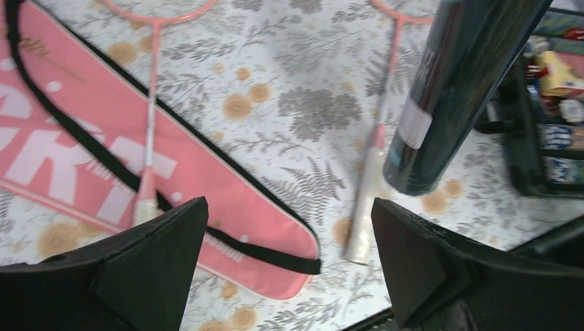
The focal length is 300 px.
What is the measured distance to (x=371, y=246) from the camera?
0.415 metres

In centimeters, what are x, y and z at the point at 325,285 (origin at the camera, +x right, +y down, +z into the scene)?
(4.2, 15.5, 39.3)

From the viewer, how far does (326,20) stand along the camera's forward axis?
1.620ft

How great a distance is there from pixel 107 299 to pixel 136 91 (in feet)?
1.290

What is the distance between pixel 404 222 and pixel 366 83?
0.410m

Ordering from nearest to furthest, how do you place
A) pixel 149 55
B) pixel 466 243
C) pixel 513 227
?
pixel 466 243 < pixel 149 55 < pixel 513 227

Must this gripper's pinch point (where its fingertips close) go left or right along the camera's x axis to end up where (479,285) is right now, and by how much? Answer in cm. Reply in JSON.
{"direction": "right", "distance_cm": 4.3}

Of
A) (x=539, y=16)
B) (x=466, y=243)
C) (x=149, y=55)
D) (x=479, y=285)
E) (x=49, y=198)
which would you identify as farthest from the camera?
(x=149, y=55)

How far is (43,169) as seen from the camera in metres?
0.357

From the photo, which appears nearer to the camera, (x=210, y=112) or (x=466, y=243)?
(x=466, y=243)

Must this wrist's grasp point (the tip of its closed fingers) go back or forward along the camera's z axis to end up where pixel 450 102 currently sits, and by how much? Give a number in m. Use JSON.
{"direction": "forward", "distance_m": 0.095}

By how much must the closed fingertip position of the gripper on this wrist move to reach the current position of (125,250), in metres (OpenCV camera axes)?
(-0.044, 0.004, -0.069)

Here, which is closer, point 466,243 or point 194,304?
point 466,243

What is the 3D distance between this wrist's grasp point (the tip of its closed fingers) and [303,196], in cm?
26.9

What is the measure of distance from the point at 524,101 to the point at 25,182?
27.53 inches

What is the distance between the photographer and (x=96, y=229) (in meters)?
0.363

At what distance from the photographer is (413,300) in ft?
0.323

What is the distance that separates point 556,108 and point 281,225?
461 millimetres

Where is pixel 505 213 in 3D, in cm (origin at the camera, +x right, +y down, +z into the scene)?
(33.6, 7.1, 46.4)

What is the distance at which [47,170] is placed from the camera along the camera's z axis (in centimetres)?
35.7

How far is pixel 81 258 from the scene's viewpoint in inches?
2.86

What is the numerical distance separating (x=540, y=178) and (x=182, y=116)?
1.724 ft

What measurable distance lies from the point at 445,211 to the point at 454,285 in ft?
1.379

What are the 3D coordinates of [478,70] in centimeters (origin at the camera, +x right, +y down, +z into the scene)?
(13.9, -7.3, 22.0)

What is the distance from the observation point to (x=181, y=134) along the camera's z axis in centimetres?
39.5

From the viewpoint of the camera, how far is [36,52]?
387 millimetres
